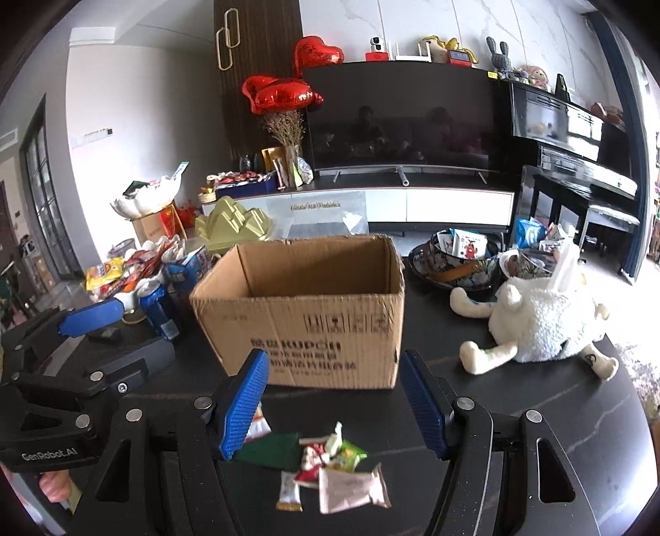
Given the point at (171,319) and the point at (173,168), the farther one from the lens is the point at (173,168).
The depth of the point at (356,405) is twelve inches.
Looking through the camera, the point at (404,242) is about sixty inches away.
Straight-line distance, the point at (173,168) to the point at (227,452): one hundred twenty-three inches.
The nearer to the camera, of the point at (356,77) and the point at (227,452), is the point at (227,452).
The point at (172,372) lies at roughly fourteen inches from the camera.
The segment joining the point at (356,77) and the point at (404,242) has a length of forty-three inches.
